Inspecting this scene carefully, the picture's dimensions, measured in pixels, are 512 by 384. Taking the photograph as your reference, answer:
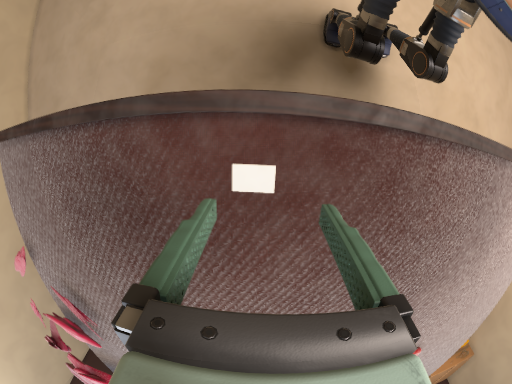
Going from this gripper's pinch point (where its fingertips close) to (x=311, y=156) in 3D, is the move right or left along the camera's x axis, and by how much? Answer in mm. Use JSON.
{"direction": "right", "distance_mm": 66}

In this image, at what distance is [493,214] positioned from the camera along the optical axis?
1.012 feet

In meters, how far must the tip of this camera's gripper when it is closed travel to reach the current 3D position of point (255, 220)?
0.164

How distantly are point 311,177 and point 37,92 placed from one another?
76.76 inches

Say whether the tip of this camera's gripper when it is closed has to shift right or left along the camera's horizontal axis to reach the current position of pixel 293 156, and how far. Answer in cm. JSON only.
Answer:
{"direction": "right", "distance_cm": 4.1}

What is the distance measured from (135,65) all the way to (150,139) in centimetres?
97.7

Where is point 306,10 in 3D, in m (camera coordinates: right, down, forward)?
(0.244, -0.879, 0.783)

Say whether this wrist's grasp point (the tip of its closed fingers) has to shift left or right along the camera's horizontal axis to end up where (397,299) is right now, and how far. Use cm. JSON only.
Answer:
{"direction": "right", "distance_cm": 4.7}

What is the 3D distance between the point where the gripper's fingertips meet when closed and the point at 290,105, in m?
0.156

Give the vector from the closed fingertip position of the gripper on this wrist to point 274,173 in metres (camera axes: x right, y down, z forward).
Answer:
(0.016, -0.041, 0.133)

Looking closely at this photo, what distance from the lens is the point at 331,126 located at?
275mm

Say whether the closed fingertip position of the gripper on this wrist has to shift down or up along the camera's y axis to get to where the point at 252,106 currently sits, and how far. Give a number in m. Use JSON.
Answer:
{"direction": "up", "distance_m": 0.122}

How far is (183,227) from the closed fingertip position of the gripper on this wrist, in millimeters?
70

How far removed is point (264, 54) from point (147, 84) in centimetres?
60.9

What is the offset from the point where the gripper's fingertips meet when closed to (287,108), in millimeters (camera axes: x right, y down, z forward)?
(30, -120, 91)

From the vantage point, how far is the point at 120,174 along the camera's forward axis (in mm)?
311

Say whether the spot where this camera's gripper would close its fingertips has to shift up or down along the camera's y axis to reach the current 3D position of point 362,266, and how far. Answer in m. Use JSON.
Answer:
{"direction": "down", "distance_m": 0.021}

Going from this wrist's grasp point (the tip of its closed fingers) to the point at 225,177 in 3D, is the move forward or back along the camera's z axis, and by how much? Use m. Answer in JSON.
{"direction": "forward", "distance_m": 0.139}

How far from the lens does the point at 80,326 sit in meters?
0.540

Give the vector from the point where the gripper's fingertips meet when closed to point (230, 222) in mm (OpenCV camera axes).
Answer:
(-49, 32, 164)
